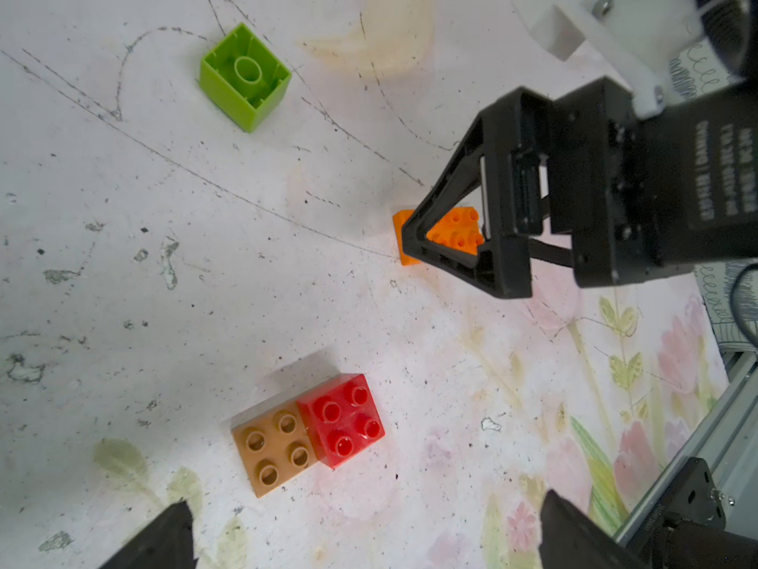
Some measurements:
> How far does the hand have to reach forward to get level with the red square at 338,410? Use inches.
~2.8in
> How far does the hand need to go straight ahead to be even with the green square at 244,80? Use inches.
~5.8in
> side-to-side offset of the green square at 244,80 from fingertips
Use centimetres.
6.1cm left
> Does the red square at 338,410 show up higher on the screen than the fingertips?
Yes
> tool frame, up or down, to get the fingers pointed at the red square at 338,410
Down
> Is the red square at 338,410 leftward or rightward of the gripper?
Left
